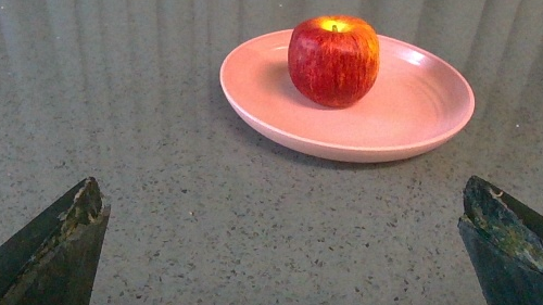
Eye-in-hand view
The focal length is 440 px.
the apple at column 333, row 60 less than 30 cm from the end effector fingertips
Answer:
yes
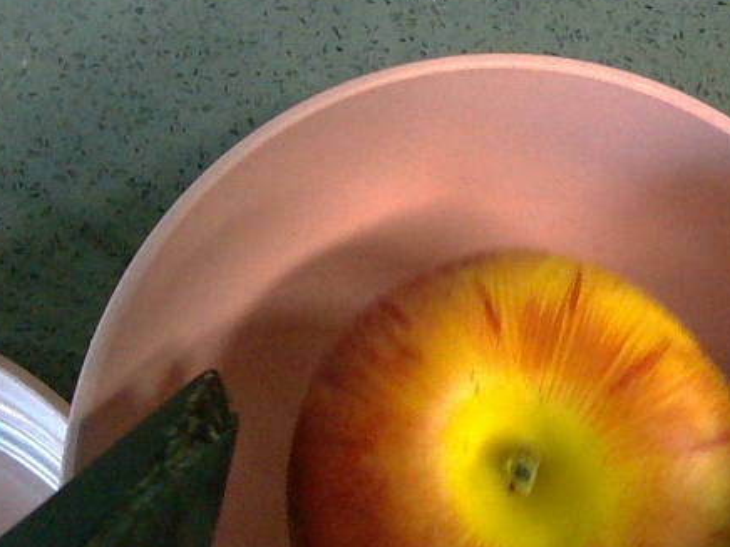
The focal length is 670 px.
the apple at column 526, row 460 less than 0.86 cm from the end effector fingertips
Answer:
no
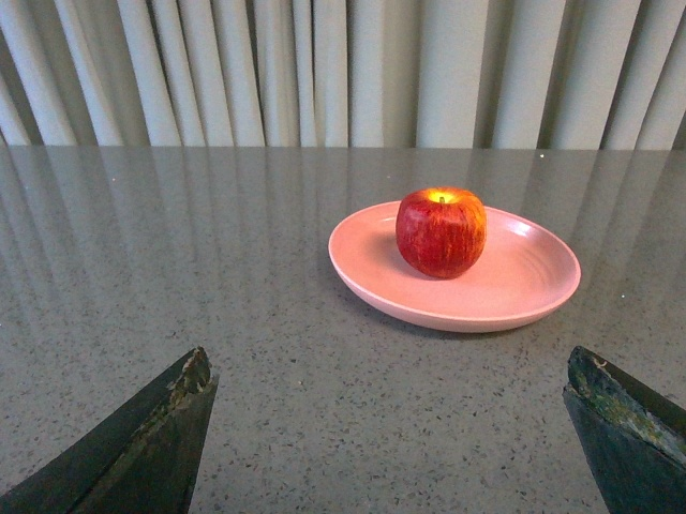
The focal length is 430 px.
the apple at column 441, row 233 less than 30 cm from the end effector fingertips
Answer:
yes
